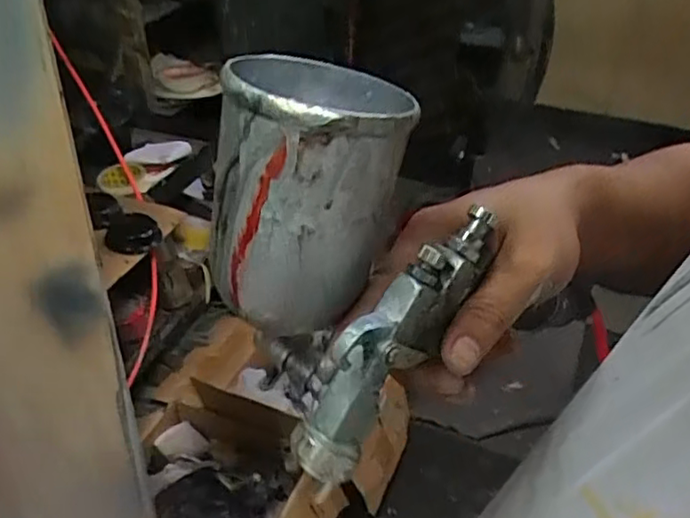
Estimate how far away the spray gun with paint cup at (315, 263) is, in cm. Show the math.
Edge pixels: (342, 65), (342, 482)
True size ≈ 18.5 cm
Size in the image = 482 - 65 = 417 px
Focal length ≈ 630 px
Depth = focal length · true size / size in the image = 630 · 18.5 / 417 = 27.9 cm
